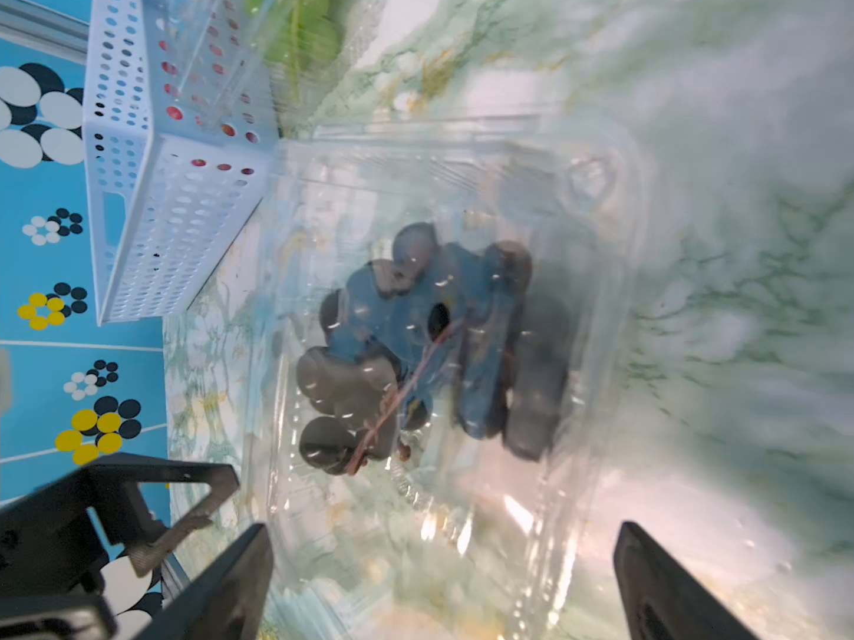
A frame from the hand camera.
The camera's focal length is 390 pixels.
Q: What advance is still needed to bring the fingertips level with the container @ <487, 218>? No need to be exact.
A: 10cm
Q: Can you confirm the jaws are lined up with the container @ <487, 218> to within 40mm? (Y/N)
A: N
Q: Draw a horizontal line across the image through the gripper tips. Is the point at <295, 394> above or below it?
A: above
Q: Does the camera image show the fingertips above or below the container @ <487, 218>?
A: below
